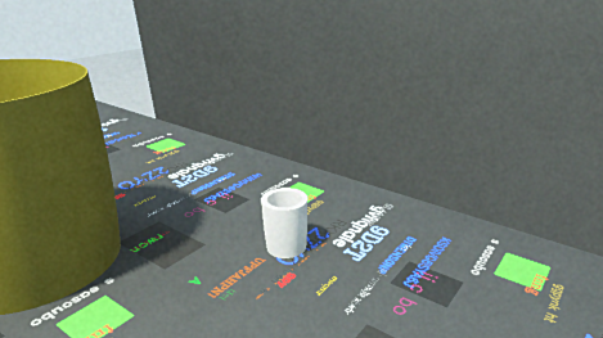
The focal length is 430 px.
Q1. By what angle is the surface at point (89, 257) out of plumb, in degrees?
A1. 7°

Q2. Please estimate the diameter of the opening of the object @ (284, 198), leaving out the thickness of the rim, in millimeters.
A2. 25 mm

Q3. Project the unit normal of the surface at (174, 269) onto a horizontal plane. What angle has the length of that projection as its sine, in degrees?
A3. 0°

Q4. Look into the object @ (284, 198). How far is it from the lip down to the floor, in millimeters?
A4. 38 mm

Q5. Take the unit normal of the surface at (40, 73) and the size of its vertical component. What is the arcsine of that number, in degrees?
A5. 0°

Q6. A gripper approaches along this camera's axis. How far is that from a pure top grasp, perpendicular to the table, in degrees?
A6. 65°

